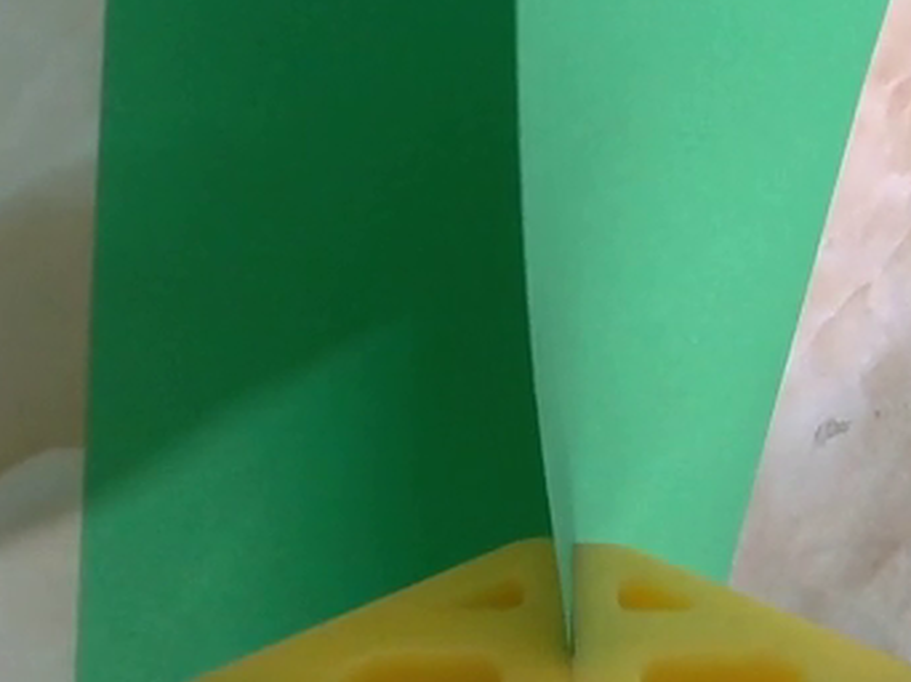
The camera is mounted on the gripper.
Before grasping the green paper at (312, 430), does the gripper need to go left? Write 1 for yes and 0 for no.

1

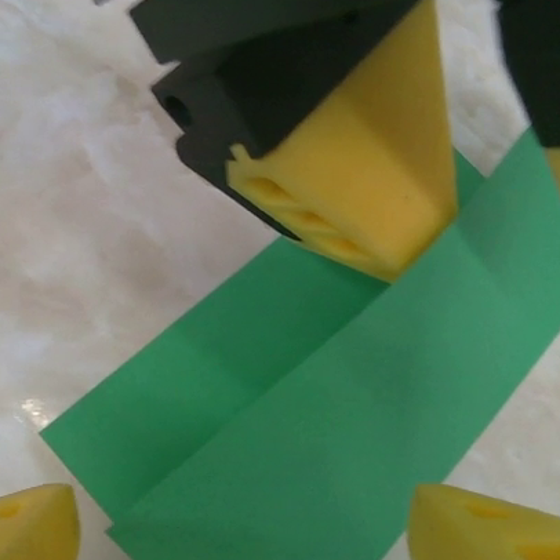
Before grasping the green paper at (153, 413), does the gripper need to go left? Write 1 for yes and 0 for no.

1

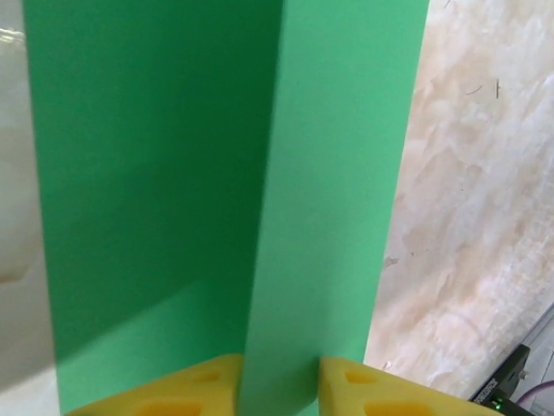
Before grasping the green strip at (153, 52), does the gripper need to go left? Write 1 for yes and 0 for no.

1

